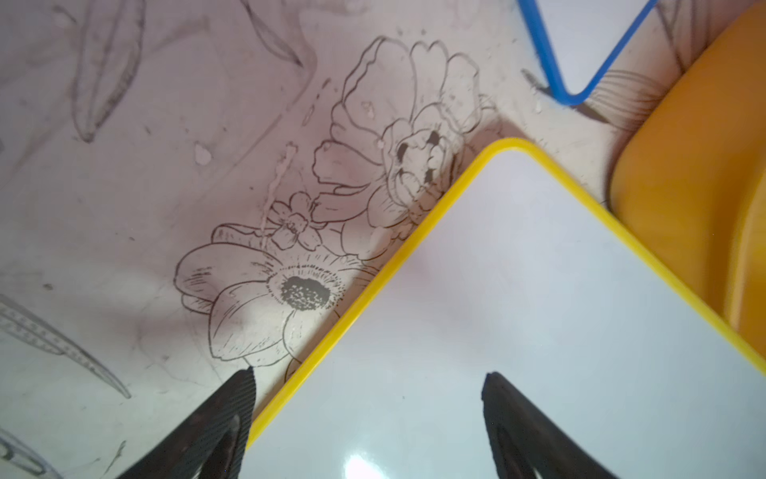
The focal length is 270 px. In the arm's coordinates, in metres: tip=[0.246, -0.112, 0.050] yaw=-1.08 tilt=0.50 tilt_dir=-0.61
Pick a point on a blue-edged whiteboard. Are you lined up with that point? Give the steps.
Blue-edged whiteboard: at (581, 34)
Where the gripper would land: (335, 328)
Offset right in the picture ~ 0.150 m
Offset up in the picture ~ 0.137 m
Picture right, in the arm's axes = (cos(yaw), sin(yaw)) = (cos(-1.08), sin(-1.08)) = (0.471, -0.882)
Picture up, in the arm's axes = (-sin(yaw), cos(yaw)) = (0.882, 0.471)
Move = offset right * picture right + offset up * picture up = 0.150 * (0.471, -0.882) + 0.137 * (0.882, 0.471) = (0.191, -0.068) m
Target = tip + move = (0.246, -0.112) + (0.191, -0.068) = (0.437, -0.180) m
Length of the move = sqrt(0.191**2 + (-0.068)**2) = 0.203 m
Lined up (within 0.02 m)? 0.203 >= 0.02, so no
